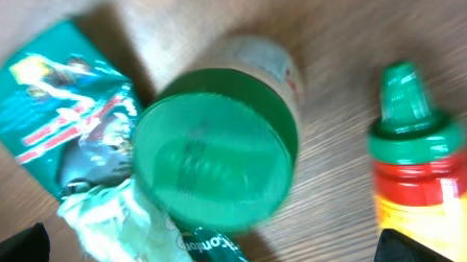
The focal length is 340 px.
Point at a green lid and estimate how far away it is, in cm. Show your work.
Pixel: (416, 135)
Edges: (369, 150), (431, 102)
Span in the image = √((431 - 369)² + (150 - 102)²) = 78 px
True span ≈ 3.5 cm
Depth = focal length × true span / span in the image = 340 × 3.5 / 78 = 15.3 cm
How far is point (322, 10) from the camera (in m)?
0.17
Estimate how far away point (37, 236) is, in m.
0.09
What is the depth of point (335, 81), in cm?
18.8
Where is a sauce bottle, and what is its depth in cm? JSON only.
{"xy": [432, 205], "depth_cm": 15.3}
